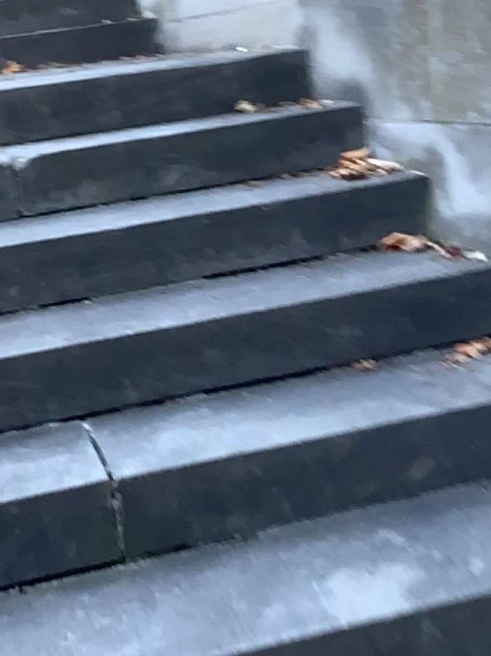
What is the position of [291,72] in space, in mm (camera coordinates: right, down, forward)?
(121, -676, 3136)

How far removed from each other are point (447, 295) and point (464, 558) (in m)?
0.65

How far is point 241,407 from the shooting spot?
219 centimetres

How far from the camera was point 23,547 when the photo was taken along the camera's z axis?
1.90 metres

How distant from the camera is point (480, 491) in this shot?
207 centimetres

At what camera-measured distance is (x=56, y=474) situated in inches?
77.1

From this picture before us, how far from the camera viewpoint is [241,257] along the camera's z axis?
258cm

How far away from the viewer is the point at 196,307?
232cm

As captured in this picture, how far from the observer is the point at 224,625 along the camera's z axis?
1.76 meters

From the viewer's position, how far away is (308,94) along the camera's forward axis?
3.09 metres

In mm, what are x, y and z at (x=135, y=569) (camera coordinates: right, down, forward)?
(-179, 390, 1938)

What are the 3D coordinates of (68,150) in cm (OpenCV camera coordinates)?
(-42, -42, 283)

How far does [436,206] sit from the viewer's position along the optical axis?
2.66 metres
